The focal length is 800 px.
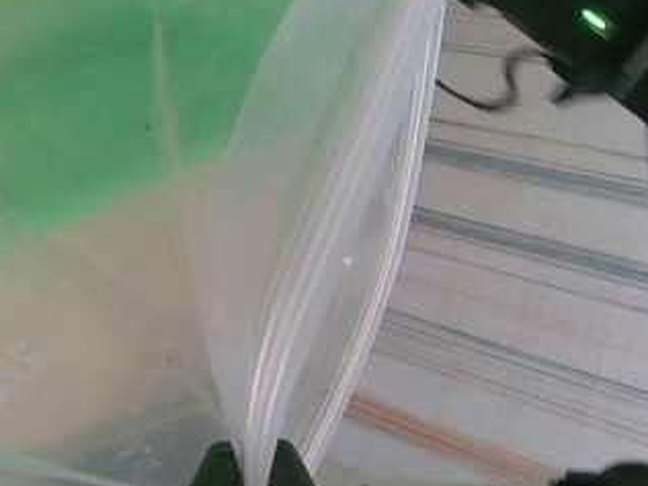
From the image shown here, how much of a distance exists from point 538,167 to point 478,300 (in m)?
0.15

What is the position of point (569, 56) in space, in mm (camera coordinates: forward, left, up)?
(340, -101, 78)

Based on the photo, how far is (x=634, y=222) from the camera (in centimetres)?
77.6

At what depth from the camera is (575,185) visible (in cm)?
79.6

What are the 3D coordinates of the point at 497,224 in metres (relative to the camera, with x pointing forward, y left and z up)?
(0.832, -0.173, 0.020)

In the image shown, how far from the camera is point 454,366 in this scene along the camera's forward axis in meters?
0.86

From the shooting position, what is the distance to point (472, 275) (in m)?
0.85

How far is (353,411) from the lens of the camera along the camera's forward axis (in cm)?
92.0

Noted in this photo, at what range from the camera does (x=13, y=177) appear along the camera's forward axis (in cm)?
24.3

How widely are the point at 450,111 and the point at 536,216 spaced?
0.14m

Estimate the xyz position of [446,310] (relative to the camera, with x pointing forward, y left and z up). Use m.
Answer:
(0.863, -0.125, -0.070)

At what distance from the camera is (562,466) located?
82.4 cm

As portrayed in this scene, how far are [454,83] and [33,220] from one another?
65.2 cm

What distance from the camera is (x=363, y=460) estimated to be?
3.018ft

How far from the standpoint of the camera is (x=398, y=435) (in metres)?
0.90
